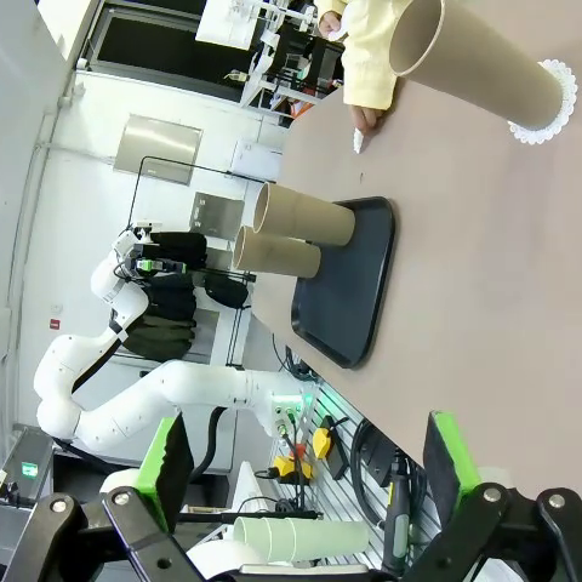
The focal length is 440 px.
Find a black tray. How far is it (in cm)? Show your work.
Pixel: (335, 308)
Opposite edges: (324, 352), (361, 199)
Size in pixels = √((361 - 324)² + (352 - 199)²) = 157 px
True size ≈ 26.5 cm
Distance = focal length · true size / size in pixels = 440 · 26.5 / 157 = 74.3 cm
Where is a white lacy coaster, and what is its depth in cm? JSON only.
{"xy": [529, 136], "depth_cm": 37.2}
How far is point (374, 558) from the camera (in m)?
0.732
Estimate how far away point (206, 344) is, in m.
4.593
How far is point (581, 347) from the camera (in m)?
0.296
